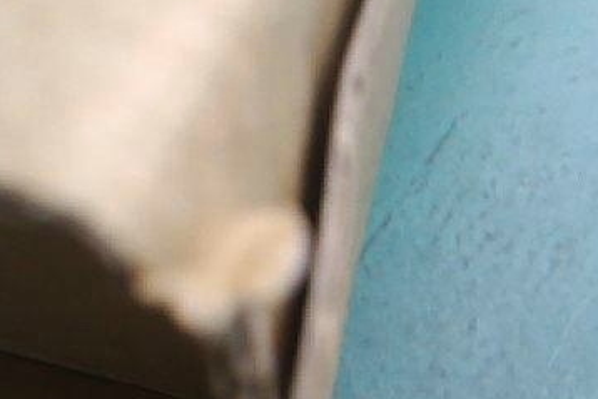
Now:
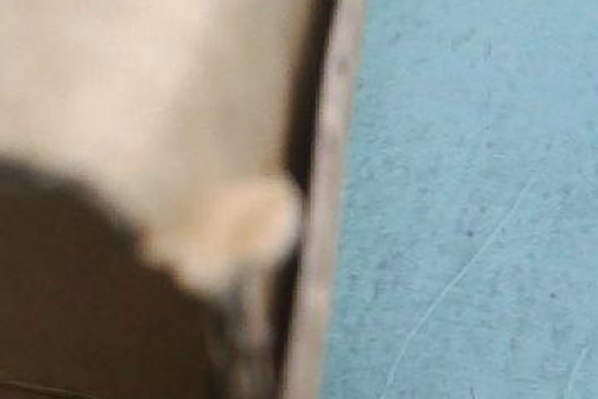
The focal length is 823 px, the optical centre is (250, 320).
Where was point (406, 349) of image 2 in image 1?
[578, 315]
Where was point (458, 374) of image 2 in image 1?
out of view
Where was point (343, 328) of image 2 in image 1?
[520, 291]
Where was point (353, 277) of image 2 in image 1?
[530, 253]
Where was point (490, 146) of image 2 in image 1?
out of view
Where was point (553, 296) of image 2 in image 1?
out of view
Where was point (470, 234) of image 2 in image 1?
out of view
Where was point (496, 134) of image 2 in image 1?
out of view
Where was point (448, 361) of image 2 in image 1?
out of view
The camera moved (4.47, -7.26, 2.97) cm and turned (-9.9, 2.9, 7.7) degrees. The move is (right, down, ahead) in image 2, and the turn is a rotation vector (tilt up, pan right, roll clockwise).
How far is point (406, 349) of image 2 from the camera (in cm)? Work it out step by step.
Same point in image 1: (578, 315)
Lens distortion: small
With the camera's turn undone = (578, 315) rotated by (9.9, -2.9, -7.7) degrees = (524, 131)
Parallax in y = 131 - 349 = -218 px
Pixels from centre = 131 - 320 = -189 px
Depth = (focal length * move down - pixels from centre * move ahead) / parallax = (823 * (-7.26) - (-189) * 2.97) / (-218) = (-5974.98 - (-561.33)) / (-218) = -5413.65 / (-218) = 24.8 cm
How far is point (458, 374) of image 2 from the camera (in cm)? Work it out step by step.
Same point in image 1: out of view, so can't triangulate
Estimated depth ~ 24.5 cm
